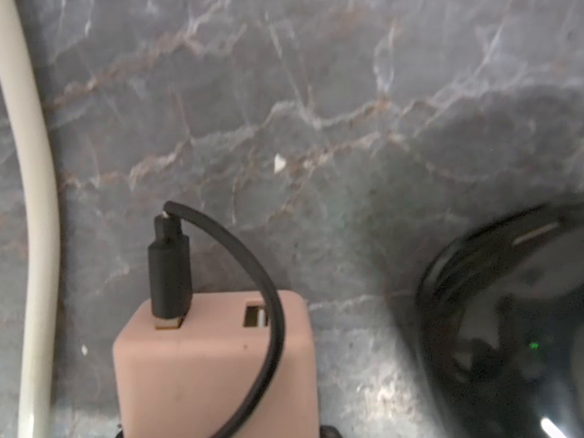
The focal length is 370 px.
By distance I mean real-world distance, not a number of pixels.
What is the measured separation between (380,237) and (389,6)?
45 mm

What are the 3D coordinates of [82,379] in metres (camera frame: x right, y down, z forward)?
(-0.057, 0.041, 0.091)

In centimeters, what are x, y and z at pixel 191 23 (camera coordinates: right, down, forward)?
(-2.2, -3.9, 8.0)

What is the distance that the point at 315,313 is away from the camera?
0.09 meters

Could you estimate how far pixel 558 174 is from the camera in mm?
91

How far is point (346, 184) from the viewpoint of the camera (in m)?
0.09

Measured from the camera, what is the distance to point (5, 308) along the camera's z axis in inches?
3.43

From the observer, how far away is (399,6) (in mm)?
83

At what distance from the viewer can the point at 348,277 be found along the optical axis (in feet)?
0.30

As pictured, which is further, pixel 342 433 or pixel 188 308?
pixel 342 433

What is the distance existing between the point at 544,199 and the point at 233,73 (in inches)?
2.82

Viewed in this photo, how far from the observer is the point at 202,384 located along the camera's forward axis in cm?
6.7

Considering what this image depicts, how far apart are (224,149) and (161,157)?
1.5 centimetres

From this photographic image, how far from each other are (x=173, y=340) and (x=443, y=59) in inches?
3.01

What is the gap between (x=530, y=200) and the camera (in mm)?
91
